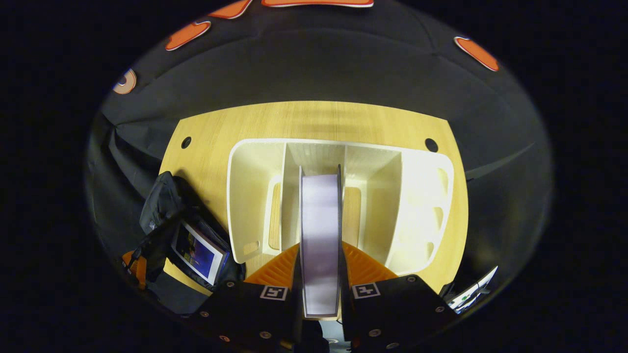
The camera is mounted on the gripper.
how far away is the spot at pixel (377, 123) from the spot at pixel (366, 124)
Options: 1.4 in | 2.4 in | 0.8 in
1.4 in
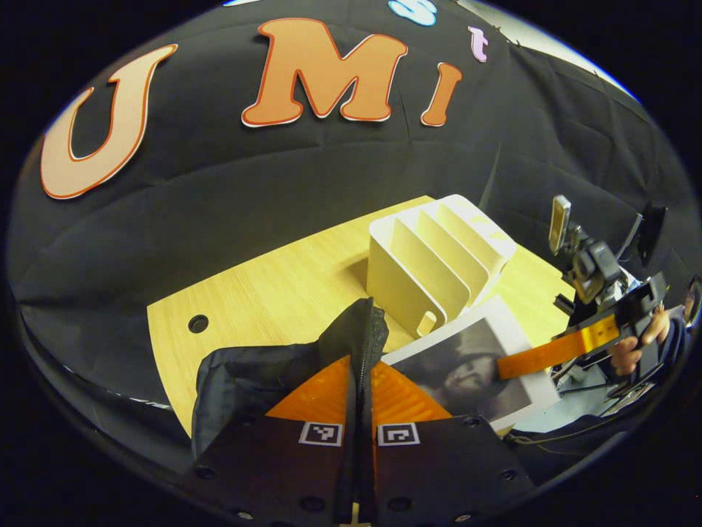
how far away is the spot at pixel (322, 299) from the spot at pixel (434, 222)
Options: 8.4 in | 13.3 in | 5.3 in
13.3 in
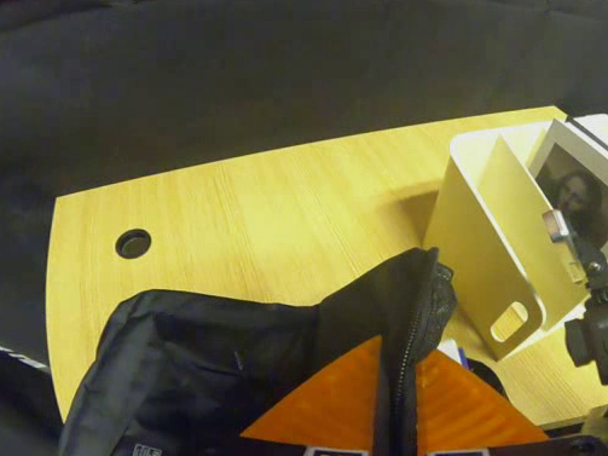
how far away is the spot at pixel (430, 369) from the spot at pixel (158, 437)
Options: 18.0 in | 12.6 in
12.6 in
